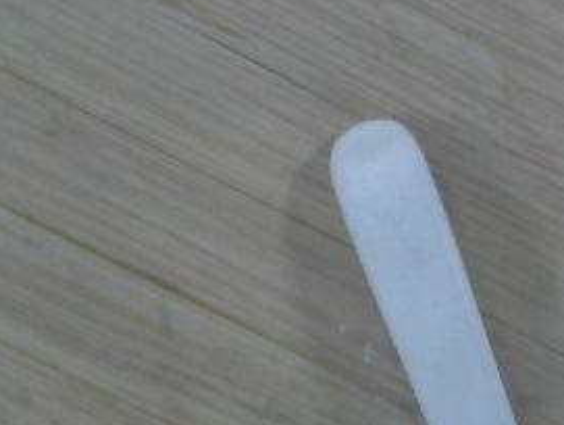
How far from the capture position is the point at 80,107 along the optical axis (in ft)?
0.599

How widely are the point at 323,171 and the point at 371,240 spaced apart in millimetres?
21

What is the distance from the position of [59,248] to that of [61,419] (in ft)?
0.105

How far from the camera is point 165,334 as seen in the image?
18.6cm

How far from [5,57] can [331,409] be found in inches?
3.49

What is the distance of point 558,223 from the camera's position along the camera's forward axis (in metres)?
0.179

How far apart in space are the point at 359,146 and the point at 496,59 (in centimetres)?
3.2

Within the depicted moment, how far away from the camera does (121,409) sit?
188 mm

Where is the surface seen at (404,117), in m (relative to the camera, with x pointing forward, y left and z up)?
(0.179, -0.023, 0.018)

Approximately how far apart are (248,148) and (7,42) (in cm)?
4.8

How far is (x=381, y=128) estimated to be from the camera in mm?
172

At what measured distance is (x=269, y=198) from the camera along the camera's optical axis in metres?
0.182

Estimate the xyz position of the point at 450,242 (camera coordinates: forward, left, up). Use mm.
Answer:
(164, -29, -5)

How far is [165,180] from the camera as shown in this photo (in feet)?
0.600

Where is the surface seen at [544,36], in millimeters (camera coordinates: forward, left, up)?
(176, -49, 33)

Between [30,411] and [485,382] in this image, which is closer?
[485,382]

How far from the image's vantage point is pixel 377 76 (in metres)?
0.179

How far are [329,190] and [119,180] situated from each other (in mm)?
39

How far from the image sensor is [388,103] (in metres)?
0.179
